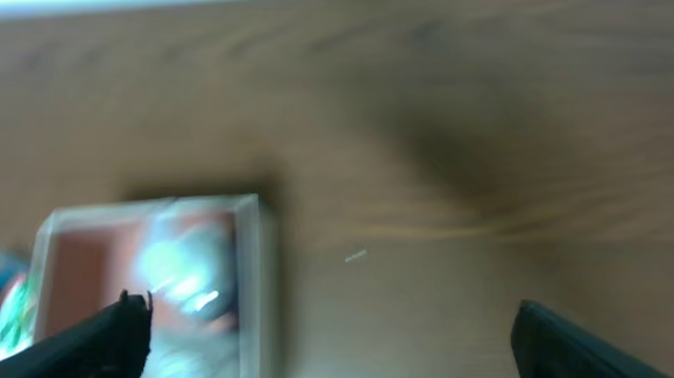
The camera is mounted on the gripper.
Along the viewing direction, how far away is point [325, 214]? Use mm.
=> 414 mm
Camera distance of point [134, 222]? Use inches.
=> 16.7 in
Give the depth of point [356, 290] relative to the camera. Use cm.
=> 38.8 cm
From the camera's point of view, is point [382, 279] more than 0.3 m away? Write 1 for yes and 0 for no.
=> 1
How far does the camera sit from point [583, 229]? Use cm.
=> 39.1 cm
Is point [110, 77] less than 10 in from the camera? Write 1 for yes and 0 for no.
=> 0
